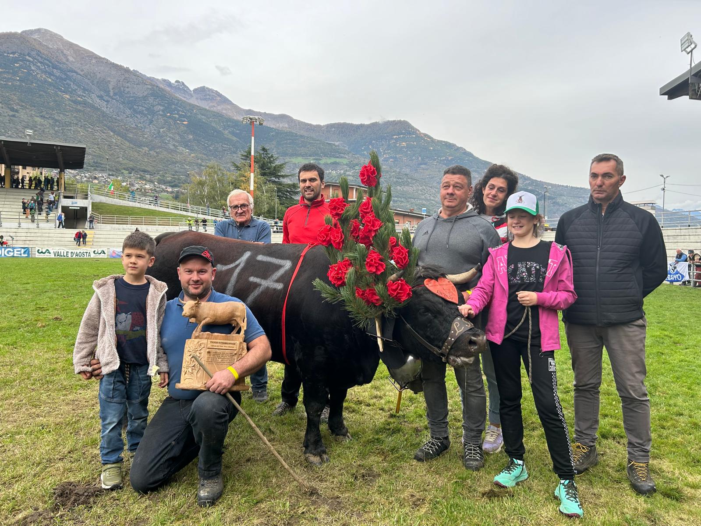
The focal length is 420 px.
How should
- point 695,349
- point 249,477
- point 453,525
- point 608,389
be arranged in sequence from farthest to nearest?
point 695,349, point 608,389, point 249,477, point 453,525

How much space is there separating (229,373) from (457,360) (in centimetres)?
174

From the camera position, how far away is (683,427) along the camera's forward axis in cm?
450

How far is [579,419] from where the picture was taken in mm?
3783

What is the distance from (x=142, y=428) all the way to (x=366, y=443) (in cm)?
204

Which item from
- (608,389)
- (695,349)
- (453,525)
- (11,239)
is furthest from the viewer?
(11,239)

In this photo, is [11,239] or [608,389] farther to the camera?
[11,239]

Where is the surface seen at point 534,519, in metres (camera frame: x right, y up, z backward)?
(1.29, -1.81, -2.98)

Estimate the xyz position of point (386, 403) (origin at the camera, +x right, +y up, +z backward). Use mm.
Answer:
(441, -1718, -5168)

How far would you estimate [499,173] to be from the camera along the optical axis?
410cm

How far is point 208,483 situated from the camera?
3.18m

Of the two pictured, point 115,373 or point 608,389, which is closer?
point 115,373

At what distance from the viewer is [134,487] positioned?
316 cm

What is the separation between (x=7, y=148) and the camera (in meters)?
39.0

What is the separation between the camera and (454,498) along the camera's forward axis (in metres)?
3.22

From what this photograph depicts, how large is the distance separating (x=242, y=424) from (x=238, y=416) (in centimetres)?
22

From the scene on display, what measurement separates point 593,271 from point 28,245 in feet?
119

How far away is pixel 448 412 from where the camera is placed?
4.70 meters

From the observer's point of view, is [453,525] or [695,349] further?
[695,349]

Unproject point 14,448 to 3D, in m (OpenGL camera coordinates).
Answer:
(-2.96, -1.64, -3.74)

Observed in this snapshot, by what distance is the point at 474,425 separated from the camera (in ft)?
12.3

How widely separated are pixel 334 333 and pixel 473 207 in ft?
6.11

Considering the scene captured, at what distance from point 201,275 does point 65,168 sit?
50925mm
